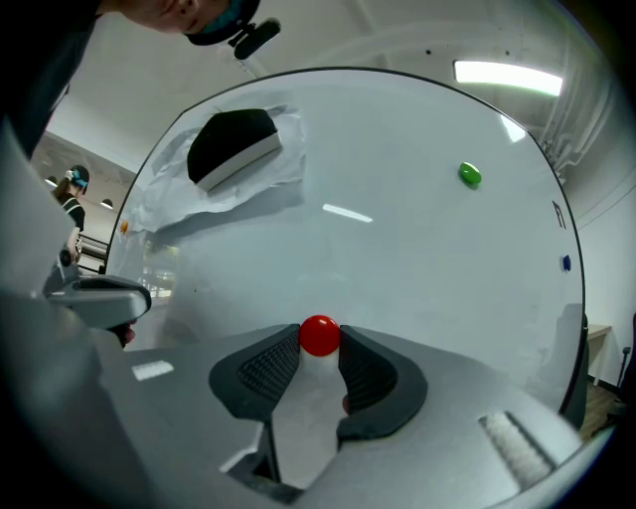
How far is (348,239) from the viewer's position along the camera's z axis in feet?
0.390

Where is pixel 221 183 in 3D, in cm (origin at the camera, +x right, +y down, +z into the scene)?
(-11.7, -8.1, 14.9)

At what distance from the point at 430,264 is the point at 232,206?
7.29 inches

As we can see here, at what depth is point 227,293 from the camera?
0.120 meters

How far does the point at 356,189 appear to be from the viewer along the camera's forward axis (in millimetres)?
129

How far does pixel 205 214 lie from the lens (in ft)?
0.474

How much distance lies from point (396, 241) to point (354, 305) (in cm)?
6.1

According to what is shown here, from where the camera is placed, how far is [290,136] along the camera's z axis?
0.151 m

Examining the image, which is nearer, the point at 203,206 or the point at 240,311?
the point at 240,311

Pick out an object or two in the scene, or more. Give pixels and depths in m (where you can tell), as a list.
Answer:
- whiteboard (397, 267): 0.109 m
- red magnet (319, 336): 0.102 m
- green magnet (469, 177)

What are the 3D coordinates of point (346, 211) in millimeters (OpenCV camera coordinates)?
(22, -35, 125)

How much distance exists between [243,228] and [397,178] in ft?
0.509

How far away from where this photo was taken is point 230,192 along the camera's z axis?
5.68 inches

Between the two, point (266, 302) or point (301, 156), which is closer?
point (266, 302)

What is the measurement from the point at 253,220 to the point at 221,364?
0.118m

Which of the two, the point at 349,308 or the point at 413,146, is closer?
the point at 349,308

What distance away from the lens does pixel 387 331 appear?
0.323 ft

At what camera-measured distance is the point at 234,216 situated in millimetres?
138
